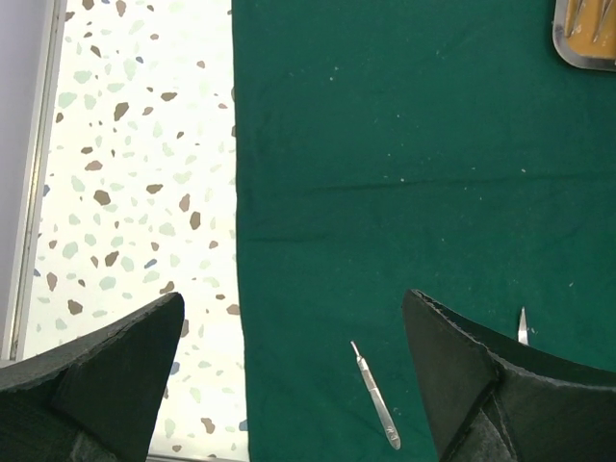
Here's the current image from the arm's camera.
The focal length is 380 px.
Relative to the camera, is point (466, 332) farther off than point (187, 193)?
A) Yes
B) No
B) No
how far between point (187, 193) and point (573, 181)
A) 41.8cm
B) 62.5cm
C) 93.3cm
A) 41.8cm
Could you tell me how far apart point (21, 432) and point (366, 248) really are?
A) 35.5cm
B) 16.9cm
C) 8.0cm
D) 3.8cm
A) 35.5cm
